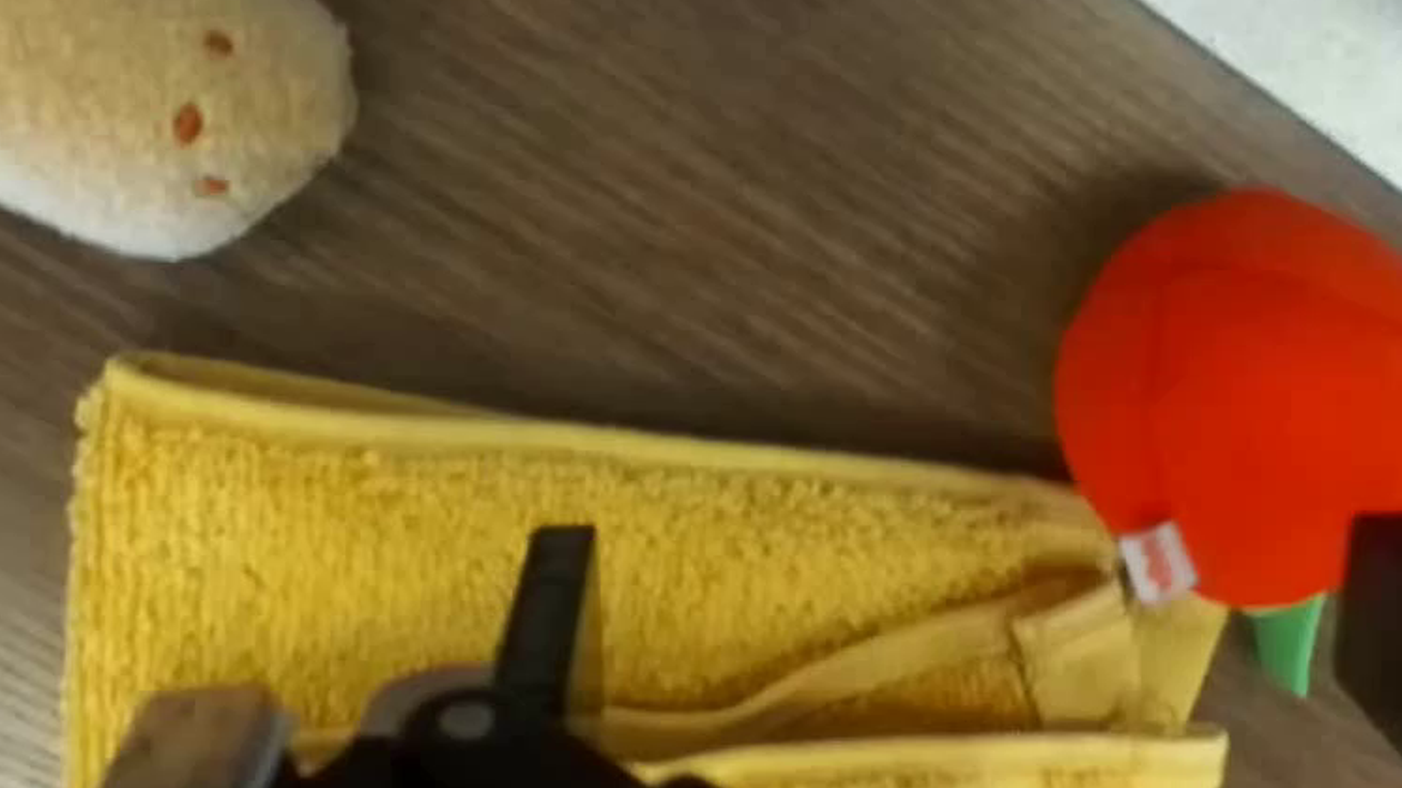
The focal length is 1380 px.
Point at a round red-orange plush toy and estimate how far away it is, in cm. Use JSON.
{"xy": [1271, 387], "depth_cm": 17.8}
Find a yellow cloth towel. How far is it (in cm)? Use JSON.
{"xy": [783, 548], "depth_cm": 20.6}
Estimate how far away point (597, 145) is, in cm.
19.0
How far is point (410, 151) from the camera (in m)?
0.190
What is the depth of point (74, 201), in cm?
16.9
